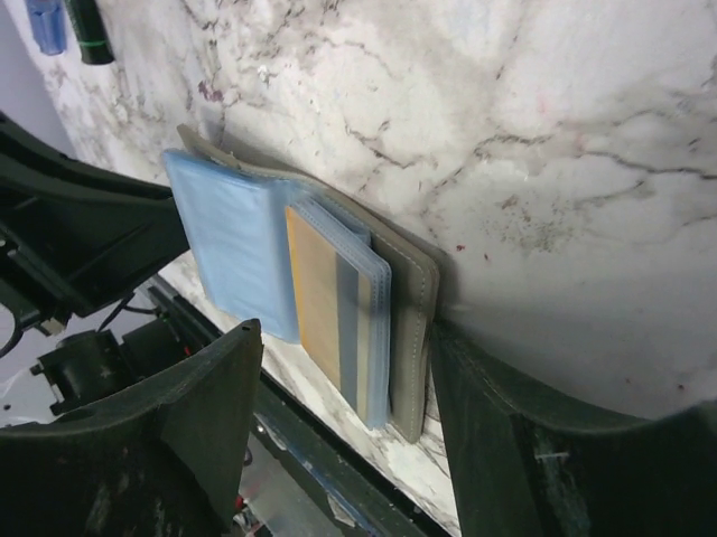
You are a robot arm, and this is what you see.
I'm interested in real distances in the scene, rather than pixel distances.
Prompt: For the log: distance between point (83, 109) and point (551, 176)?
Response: 504 mm.

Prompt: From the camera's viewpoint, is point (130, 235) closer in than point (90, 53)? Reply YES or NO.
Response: YES.

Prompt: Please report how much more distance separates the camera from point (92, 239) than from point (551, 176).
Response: 121 mm.

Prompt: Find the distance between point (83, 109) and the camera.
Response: 448 mm.

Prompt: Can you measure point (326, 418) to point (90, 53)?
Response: 286 mm.

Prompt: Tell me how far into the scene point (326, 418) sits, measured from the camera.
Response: 286 mm.

